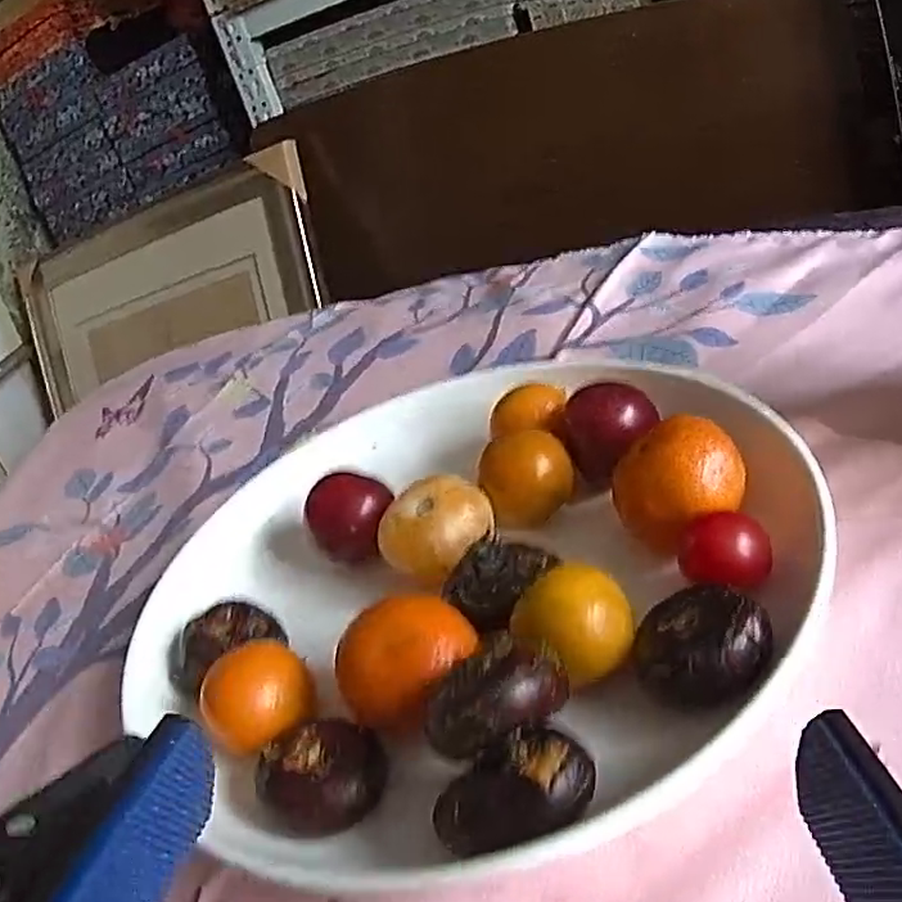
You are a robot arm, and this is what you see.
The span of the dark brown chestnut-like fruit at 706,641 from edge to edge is 4.0 centimeters.
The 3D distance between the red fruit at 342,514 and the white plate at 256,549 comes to 5.5 centimeters.
